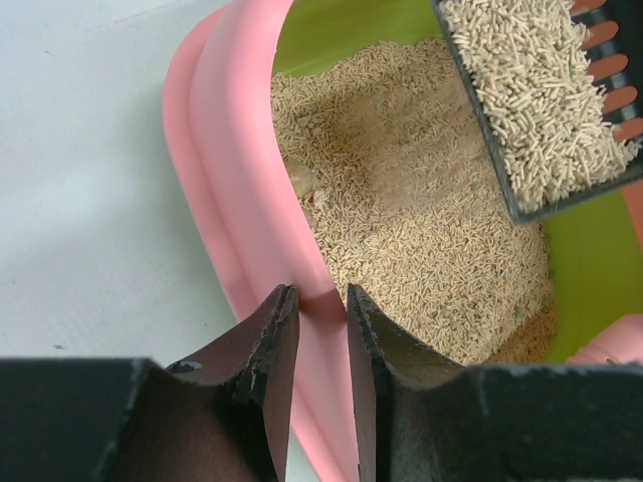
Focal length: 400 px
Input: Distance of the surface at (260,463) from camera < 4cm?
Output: nope
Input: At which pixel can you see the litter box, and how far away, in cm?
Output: (231,201), 15cm
